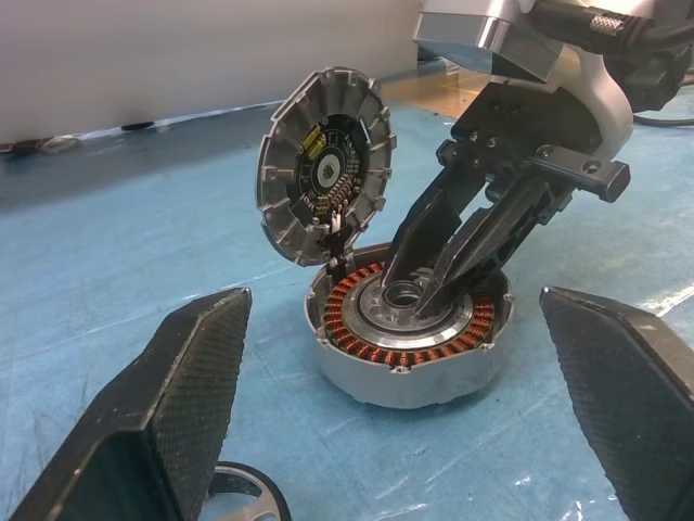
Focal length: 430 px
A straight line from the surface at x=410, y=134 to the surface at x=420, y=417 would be 14 in long.
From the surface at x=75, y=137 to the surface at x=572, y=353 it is 28 in.
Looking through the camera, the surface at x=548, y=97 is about 7 in away.
